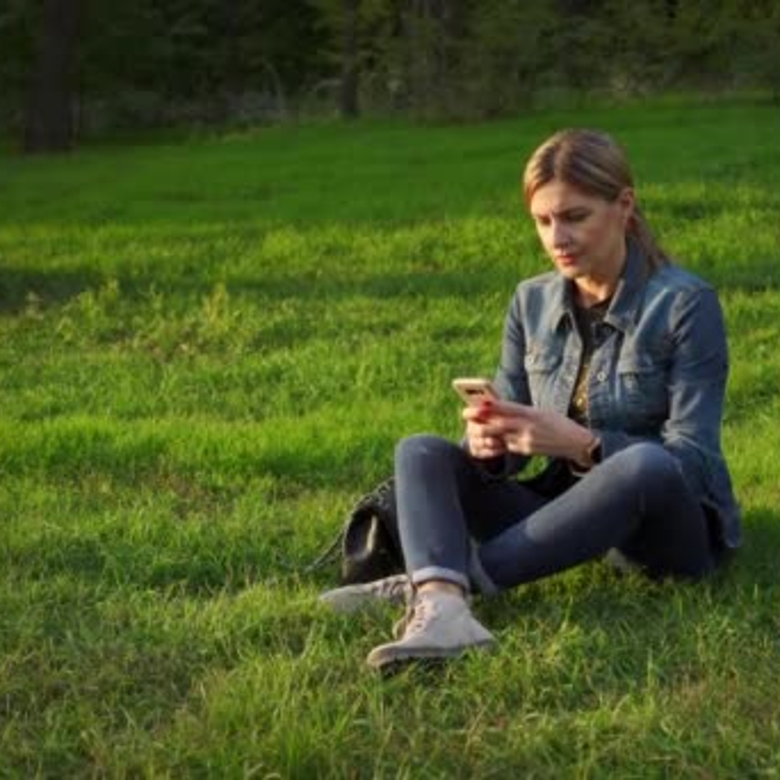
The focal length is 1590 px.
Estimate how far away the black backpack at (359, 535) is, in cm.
483.6
